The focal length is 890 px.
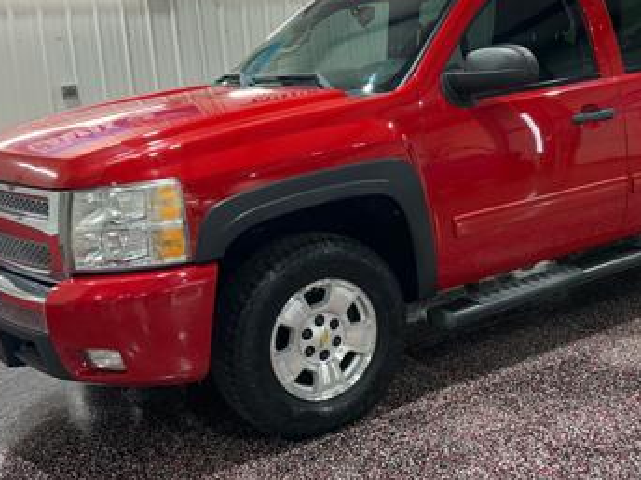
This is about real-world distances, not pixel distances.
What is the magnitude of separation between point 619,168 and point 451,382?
132cm

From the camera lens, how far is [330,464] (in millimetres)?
3306

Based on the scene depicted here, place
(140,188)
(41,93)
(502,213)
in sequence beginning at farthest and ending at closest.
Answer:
1. (41,93)
2. (502,213)
3. (140,188)

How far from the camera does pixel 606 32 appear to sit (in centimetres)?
417

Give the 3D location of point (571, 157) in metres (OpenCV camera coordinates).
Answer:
(1.15, -0.38, 3.97)

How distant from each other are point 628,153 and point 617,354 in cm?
98

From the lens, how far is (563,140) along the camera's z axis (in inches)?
154

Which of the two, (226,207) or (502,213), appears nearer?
(226,207)

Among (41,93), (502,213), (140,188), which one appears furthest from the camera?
(41,93)

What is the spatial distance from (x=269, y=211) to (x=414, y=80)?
0.87 metres

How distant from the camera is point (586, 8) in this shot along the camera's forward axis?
13.6 feet

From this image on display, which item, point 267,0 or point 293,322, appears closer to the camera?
point 293,322

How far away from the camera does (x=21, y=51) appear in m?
7.88

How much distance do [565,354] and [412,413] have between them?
925 mm

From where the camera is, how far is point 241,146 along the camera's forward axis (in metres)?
3.19

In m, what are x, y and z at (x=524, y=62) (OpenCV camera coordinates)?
(0.83, -0.73, 3.53)

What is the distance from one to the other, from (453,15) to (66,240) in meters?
1.85

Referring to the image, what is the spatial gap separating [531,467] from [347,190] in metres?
1.21

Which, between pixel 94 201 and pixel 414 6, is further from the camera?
pixel 414 6

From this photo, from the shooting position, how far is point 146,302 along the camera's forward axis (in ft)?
10.0

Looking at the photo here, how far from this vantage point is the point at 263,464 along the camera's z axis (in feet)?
11.0

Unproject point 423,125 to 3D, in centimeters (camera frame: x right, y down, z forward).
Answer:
(42, -47, 356)

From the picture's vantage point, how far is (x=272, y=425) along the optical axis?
340 cm
